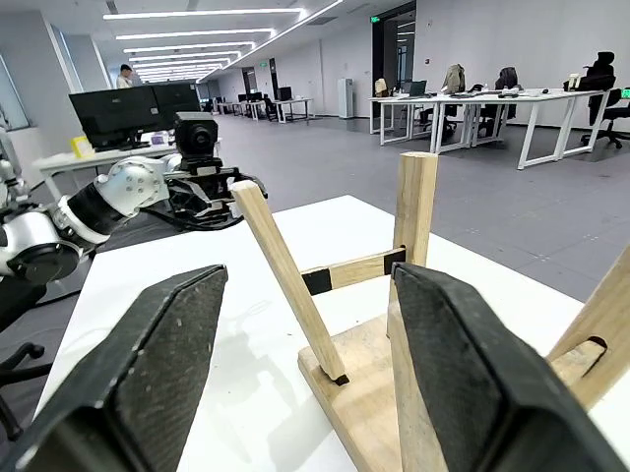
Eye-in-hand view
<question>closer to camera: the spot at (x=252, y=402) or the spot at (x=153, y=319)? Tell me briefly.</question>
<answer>The nearer one is the spot at (x=153, y=319).</answer>
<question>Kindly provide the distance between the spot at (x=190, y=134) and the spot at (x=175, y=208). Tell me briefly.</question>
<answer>Just about 3.9 inches.</answer>
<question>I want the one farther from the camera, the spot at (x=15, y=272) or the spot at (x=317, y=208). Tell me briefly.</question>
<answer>Probably the spot at (x=317, y=208).</answer>
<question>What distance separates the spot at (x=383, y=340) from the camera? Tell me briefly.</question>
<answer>14.2 inches from the camera.</answer>
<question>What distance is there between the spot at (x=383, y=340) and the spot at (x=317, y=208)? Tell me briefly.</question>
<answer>About 21.0 inches apart.</answer>
